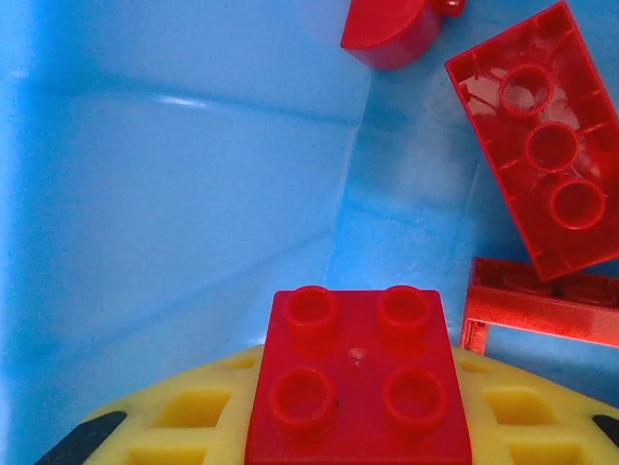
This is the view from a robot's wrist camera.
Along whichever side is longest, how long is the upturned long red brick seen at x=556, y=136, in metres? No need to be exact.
0.06 metres
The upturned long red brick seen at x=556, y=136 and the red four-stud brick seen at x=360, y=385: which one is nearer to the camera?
the red four-stud brick
